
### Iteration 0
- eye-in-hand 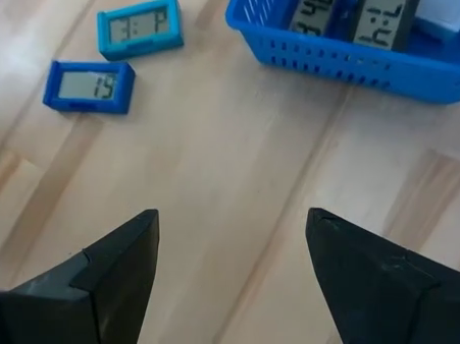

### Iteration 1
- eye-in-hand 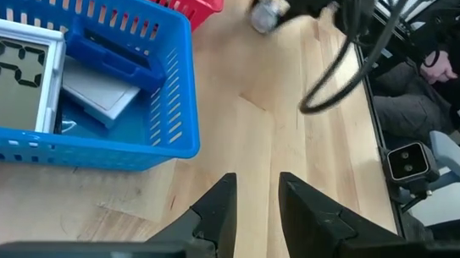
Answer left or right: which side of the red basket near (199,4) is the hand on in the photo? right
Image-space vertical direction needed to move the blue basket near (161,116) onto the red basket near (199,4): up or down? up
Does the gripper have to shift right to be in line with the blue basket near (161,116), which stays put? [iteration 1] no
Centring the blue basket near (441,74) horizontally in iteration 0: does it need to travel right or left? left
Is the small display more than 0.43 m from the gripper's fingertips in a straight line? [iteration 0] no
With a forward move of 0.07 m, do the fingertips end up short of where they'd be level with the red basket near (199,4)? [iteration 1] yes
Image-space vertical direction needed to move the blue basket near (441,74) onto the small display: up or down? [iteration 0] up
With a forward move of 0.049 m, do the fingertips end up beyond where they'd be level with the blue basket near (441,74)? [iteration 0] no
